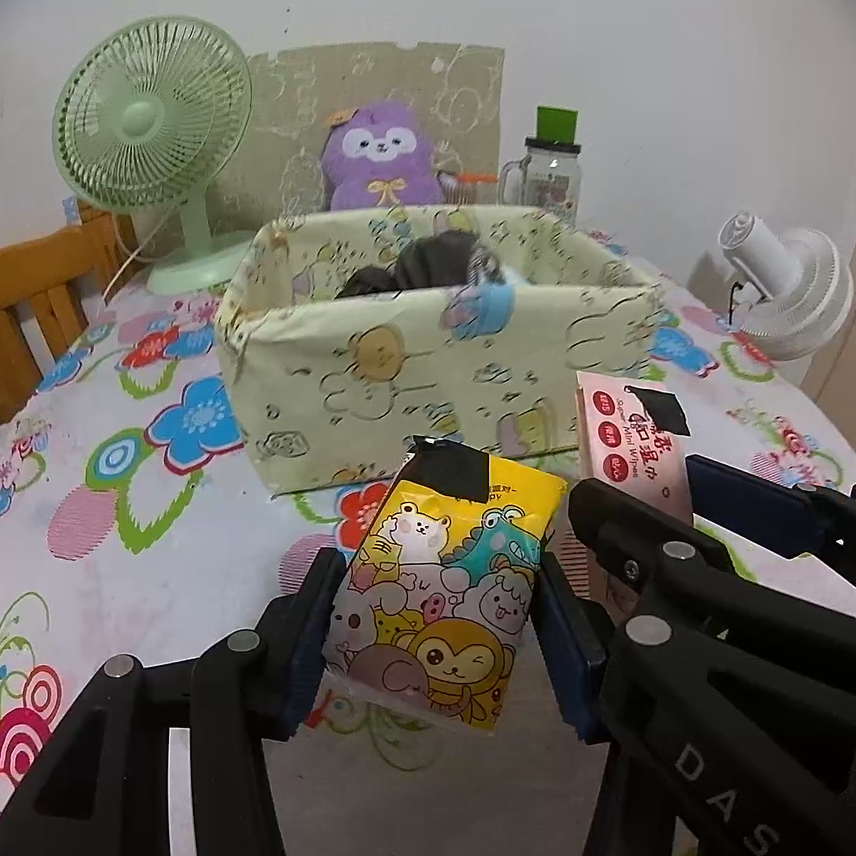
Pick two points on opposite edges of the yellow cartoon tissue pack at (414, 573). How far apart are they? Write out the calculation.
True span ≈ 4.4 cm
Opposite edges: (353, 556), (528, 607)
Span in the image = √((528 − 353)² + (607 − 556)²) = 182 px
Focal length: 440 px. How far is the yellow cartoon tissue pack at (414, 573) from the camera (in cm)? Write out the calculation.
Distance from the camera = focal length × true span ÷ span in the image = 440 × 4.4 ÷ 182 = 10.6 cm
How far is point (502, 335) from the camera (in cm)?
16.7
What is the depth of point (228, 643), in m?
0.072
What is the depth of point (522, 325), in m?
0.165
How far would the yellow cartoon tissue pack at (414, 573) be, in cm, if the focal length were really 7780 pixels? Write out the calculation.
Distance from the camera = focal length × true span ÷ span in the image = 7780 × 4.4 ÷ 182 = 188.1 cm
